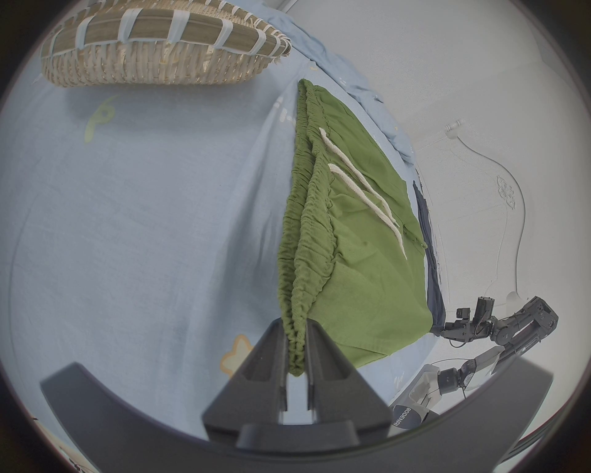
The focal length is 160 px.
Input: Distance of point (159, 143) from the lens?
A: 15 centimetres
B: 8 centimetres
Output: B
Input: Can you tell how far point (188, 297) is from the camera?
A: 4 centimetres
B: 8 centimetres
C: 15 centimetres
D: 28 centimetres
Output: B
Input: Give the depth of point (215, 110) relative to the camera.
A: 11 centimetres
B: 23 centimetres
C: 5 centimetres
Output: A
Input: How far would I have to move to get from point (238, 315) to point (159, 143) in a straight line?
A: 26 centimetres
B: 13 centimetres
Output: B
Input: Tell me whether point (270, 143) is closer to the camera than point (238, 315).
A: No
B: Yes
Output: A
Input: Depth to point (313, 141), please.
A: 30 centimetres
B: 58 centimetres
C: 8 centimetres
D: 15 centimetres
Output: D
Input: In this picture, how far from the camera is point (165, 331)?
A: 4 centimetres
B: 6 centimetres
Output: B
